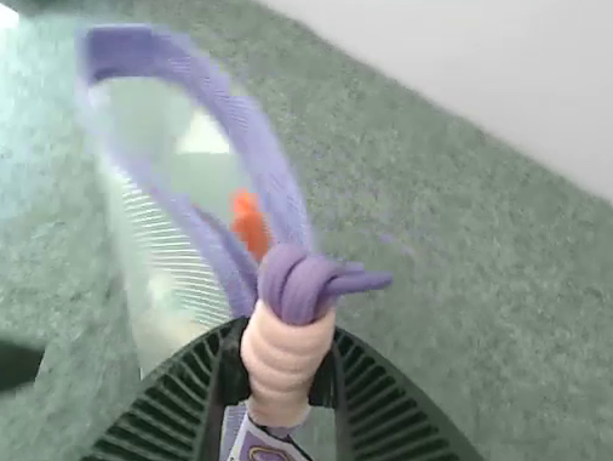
From the camera's viewpoint, the farther of the purple knot at pixel 301,282 and point 554,312 is point 554,312.
Looking through the camera, point 349,399 is about 4 inches away.
Taking depth into account, point 516,370 and the purple knot at pixel 301,282 are 12 inches apart.
Checking point 556,375 against point 313,320, the farther from the camera turns out to be point 556,375.
The distance from the camera to point 516,370 is 14 inches.
